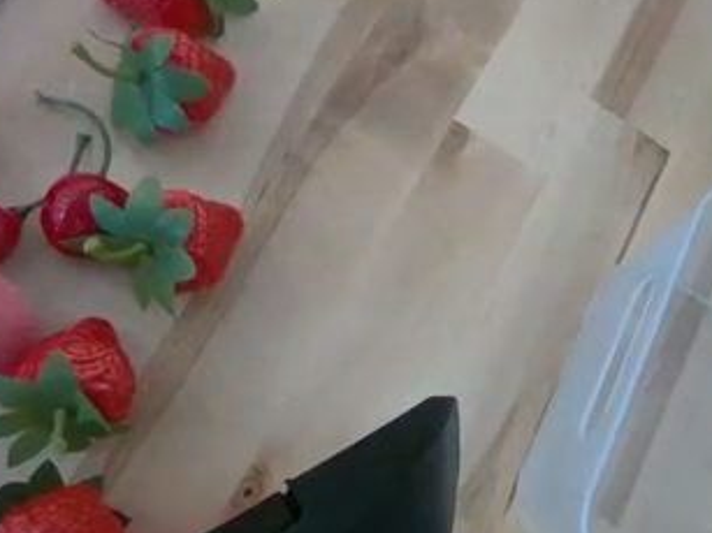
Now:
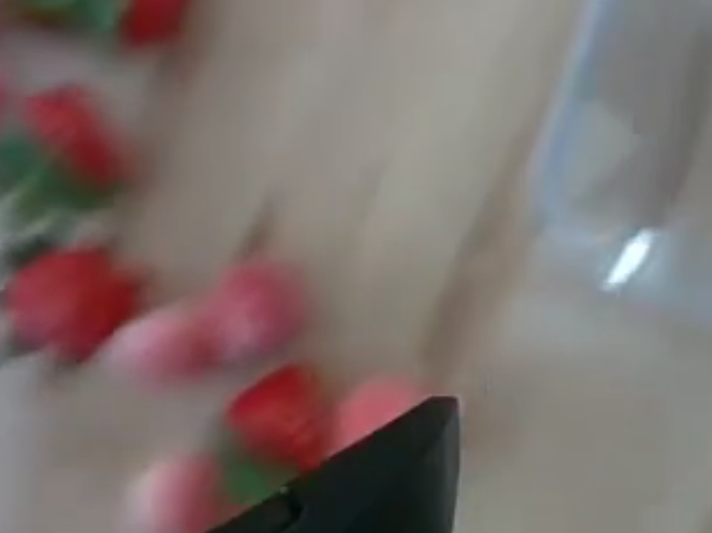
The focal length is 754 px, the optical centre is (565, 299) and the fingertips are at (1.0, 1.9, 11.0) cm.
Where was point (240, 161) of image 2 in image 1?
[248, 407]
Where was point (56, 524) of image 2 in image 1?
out of view
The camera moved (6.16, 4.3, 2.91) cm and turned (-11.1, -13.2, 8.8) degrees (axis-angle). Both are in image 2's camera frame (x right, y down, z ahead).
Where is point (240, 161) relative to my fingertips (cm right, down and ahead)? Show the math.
Match in image 1: (248, 407)
Lens distortion: small
With the camera's turn undone = (248, 407) rotated by (11.1, 13.2, -8.8) degrees = (448, 289)
Parallax in x = 448 - 240 = 208 px
Pixels from centre = 448 - 565 = -117 px
Depth = (focal length · move right - pixels from centre · move ahead) / parallax = (754 · 6.16 - (-117) · 2.91) / 208 = (4644.64 - (-340.47)) / 208 = 4985.11 / 208 = 24.0 cm
Right of the camera = (x - centre x) · depth / focal length = (240 - 565) · 24.0 / 754 = -10.3 cm
Down from the camera = (y - centre y) · depth / focal length = (161 - 299) · 24.0 / 754 = -4.4 cm
From the fingertips = (right, down, depth) - fingertips = (-10.3, -4.4, 24.0) - (1.0, 1.9, 11.0) = (-11.3, -6.3, 13.0) cm
Is that point where the fingertips would close? no
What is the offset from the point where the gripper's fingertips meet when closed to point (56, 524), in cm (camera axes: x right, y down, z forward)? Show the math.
Match in image 1: out of view, so can't triangulate
Depth by eye ≈ 22.8 cm
Right of the camera ≈ -15.6 cm
Down from the camera ≈ 6.9 cm
From the fingertips = (right, down, depth) - fingertips = (-15.6, 6.9, 22.8) - (1.0, 1.9, 11.0) = (-16.6, 5.0, 11.8) cm
Is that point where the fingertips would close? no
